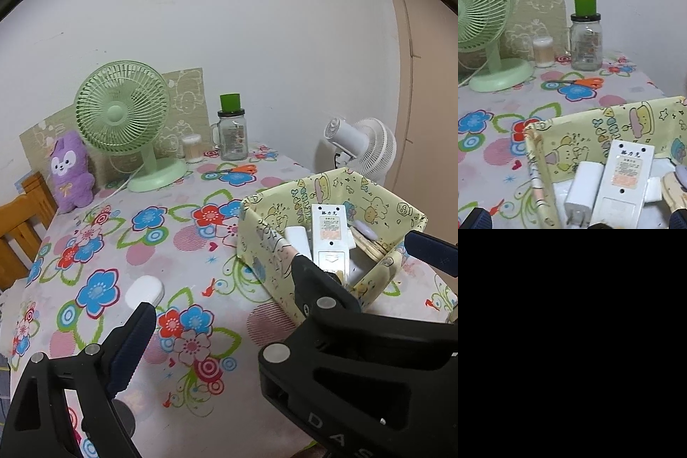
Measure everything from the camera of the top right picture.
How wide must the gripper open to fit around the white charger plug at [583, 187], in inches? Just the number.
1.0
Looking at this photo, what's the depth of the white remote at [621, 187], in inches? Just the number.
8.5
How long does the white charger plug at [583, 187] measure from end to end, in inches? Just the number.
2.6
